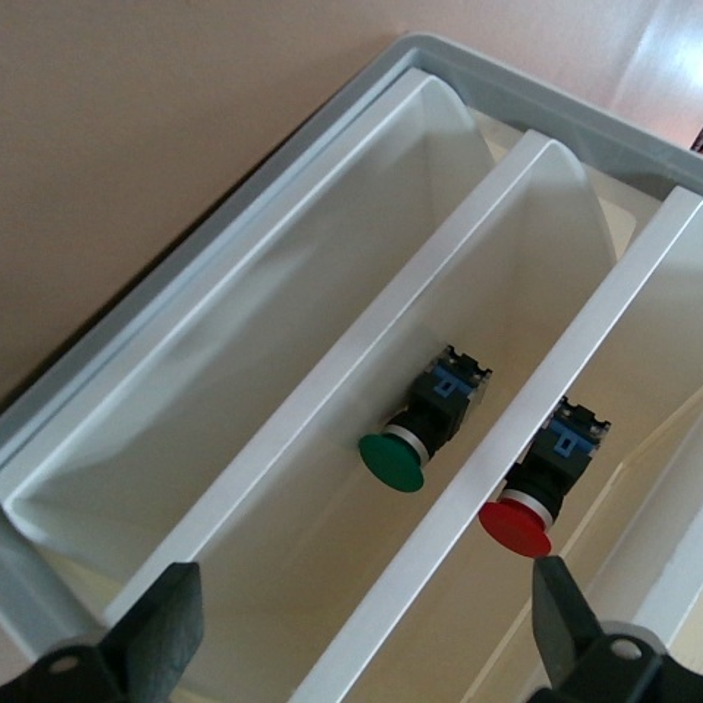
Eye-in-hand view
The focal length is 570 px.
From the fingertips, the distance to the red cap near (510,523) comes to 10 cm.
